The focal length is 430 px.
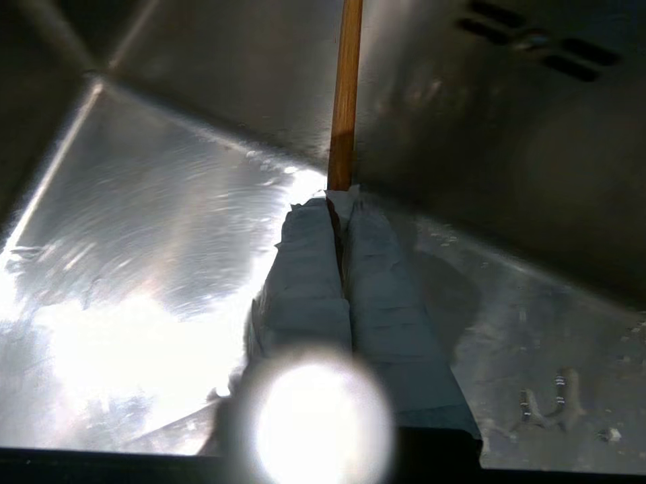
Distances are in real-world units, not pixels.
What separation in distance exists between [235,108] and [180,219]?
85 millimetres

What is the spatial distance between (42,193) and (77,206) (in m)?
0.03

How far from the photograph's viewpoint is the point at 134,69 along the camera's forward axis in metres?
0.29

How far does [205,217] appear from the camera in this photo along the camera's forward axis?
0.30 meters

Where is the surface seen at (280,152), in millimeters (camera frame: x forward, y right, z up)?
(309, -31, 64)

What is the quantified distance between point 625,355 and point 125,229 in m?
0.36

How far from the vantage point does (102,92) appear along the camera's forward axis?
0.30 metres

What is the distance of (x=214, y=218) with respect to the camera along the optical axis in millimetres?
300

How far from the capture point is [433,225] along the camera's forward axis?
0.31 m

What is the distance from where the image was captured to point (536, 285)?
312 mm

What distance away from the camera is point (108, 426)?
0.893 feet

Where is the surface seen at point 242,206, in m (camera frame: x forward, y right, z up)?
(0.302, -0.057, 0.025)

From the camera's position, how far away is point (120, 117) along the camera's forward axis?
0.995 feet

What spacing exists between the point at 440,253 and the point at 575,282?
9.5cm
